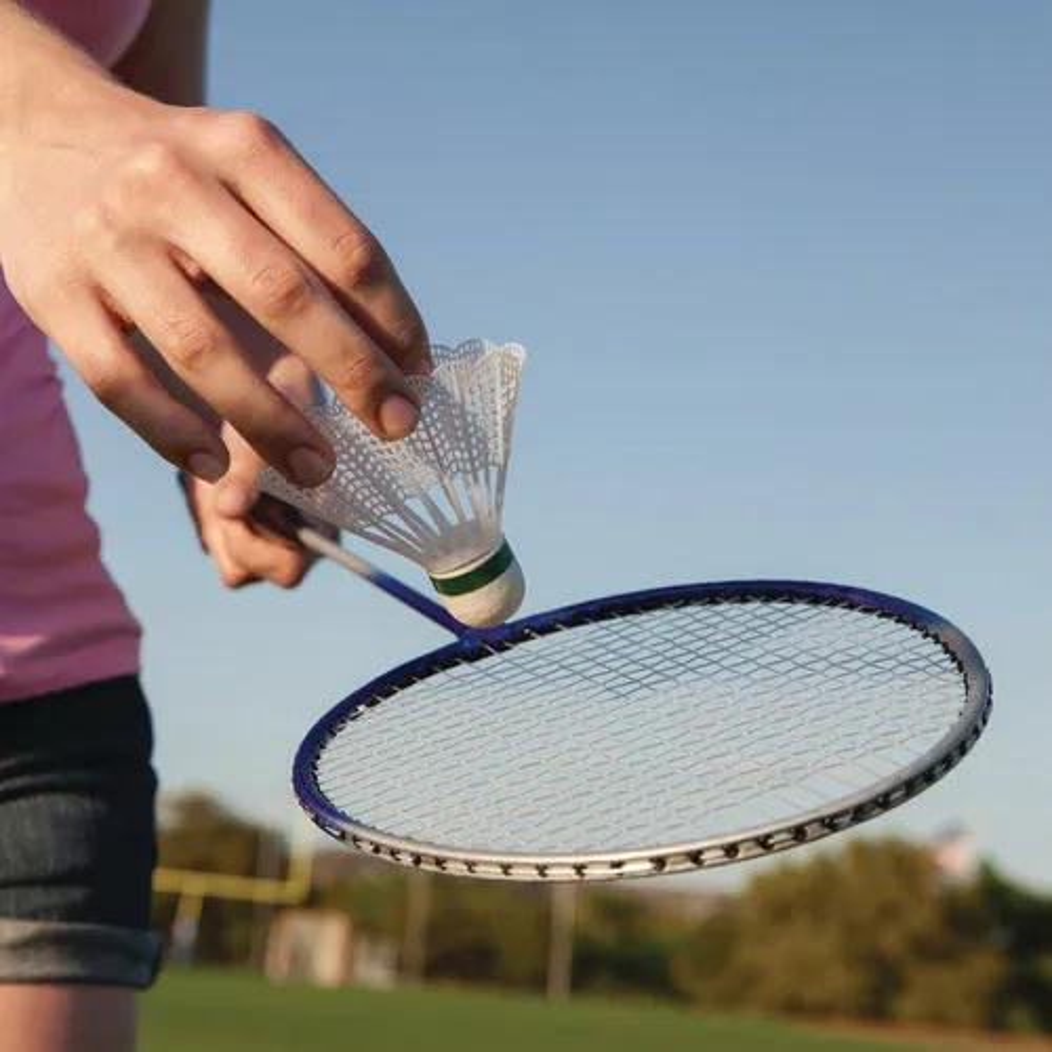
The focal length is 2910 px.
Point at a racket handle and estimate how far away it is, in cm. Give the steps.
Position in the image: (335, 552)
Endpoints: (179, 472), (468, 630)
Apparent size = √((468 − 179)² + (630 − 472)²) = 329 px
Real size ≈ 11.7 cm
Depth = focal length × real size / apparent size = 2910 × 11.7 / 329 = 103.5 cm
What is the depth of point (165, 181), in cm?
67.5
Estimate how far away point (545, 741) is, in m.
0.958
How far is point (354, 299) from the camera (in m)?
0.691
